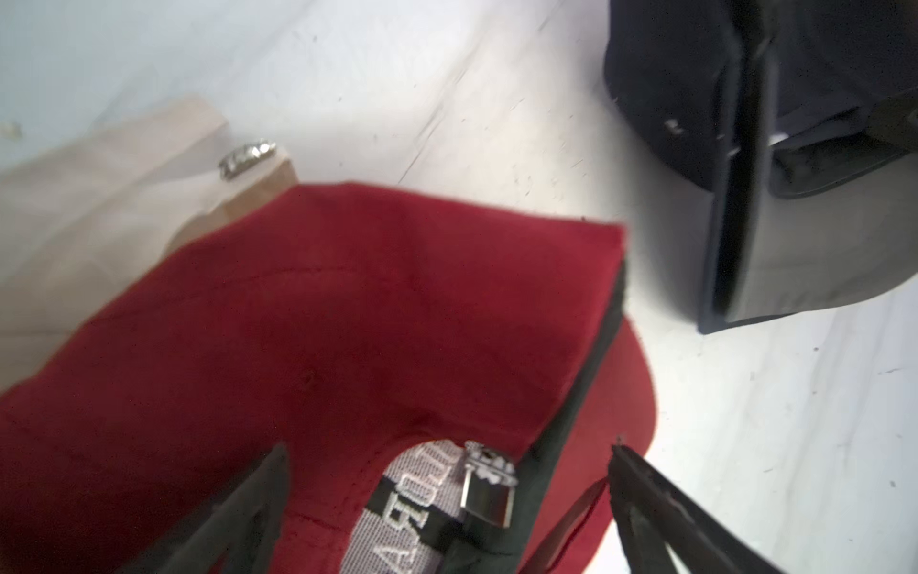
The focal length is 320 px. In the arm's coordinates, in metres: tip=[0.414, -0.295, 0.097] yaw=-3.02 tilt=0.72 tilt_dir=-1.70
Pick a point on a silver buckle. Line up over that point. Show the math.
Silver buckle: at (489, 487)
Going straight down, the gripper lands at: (432, 436)
Gap right in the image ≈ 0.020 m
Gap up in the image ≈ -0.015 m
Image right, in the arm's axes = (cos(yaw), sin(yaw)) = (cos(-3.02), sin(-3.02)) = (-0.993, -0.121)
Image up, in the arm's axes = (-sin(yaw), cos(yaw)) = (0.121, -0.993)
Move = gap right × image right + gap up × image up = 0.020 × (-0.993, -0.121) + (-0.015) × (0.121, -0.993) = (-0.022, 0.012) m
Goal = tip + move = (0.414, -0.295) + (-0.022, 0.012) = (0.392, -0.283) m
Distance to move = √((-0.022)² + 0.012²) = 0.025 m
Lined up before the move (within 0.02 m)? 0.025 ≥ 0.02, so no
